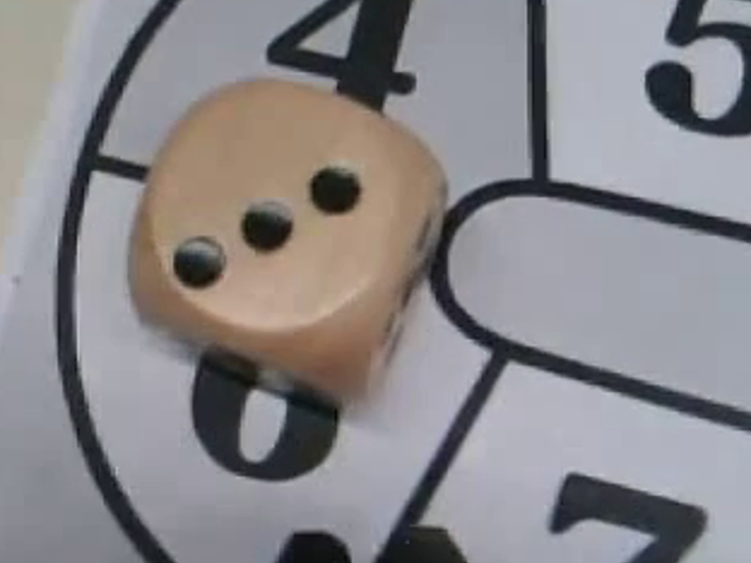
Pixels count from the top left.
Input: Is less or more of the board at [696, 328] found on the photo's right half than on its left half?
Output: more
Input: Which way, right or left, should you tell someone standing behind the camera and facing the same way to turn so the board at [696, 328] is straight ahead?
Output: right
